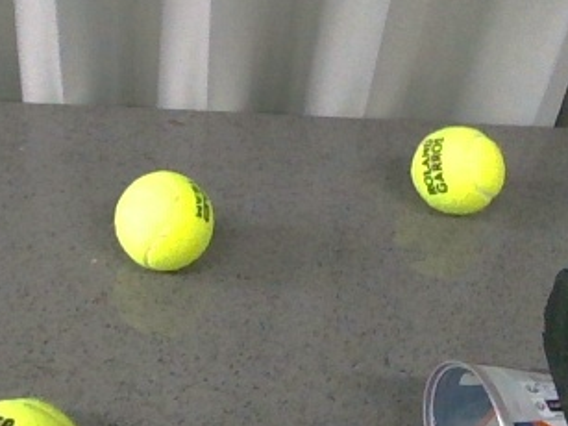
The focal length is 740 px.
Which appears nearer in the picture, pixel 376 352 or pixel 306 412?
pixel 306 412

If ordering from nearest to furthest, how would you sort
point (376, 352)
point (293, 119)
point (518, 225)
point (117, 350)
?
point (117, 350) < point (376, 352) < point (518, 225) < point (293, 119)

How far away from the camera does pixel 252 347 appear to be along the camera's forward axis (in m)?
0.474

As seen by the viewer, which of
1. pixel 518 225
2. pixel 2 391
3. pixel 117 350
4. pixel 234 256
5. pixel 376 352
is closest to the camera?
pixel 2 391

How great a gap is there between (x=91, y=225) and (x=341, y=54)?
0.292 metres

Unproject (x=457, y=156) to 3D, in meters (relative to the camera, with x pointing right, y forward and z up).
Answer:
(0.131, 0.589, 0.044)

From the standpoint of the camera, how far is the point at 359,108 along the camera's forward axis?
0.731 meters

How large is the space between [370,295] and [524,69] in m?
0.328

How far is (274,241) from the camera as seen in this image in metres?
0.562

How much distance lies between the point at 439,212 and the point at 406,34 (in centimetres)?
17.8

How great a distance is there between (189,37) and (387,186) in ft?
0.720

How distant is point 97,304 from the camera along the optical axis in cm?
47.9

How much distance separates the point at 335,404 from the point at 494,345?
4.97 inches

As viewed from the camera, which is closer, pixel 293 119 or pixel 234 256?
pixel 234 256

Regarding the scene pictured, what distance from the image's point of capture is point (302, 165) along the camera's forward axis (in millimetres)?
656

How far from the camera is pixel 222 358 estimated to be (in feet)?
1.513

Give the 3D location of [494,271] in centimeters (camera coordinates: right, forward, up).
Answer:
(15.2, 57.6, -4.1)

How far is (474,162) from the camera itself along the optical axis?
23.11 inches

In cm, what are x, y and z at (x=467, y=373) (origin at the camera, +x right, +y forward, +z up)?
(9.7, 42.9, -8.6)

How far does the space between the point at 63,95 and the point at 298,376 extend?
0.368m

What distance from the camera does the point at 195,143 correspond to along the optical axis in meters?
0.660

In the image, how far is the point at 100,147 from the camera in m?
0.631

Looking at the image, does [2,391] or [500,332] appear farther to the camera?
[500,332]
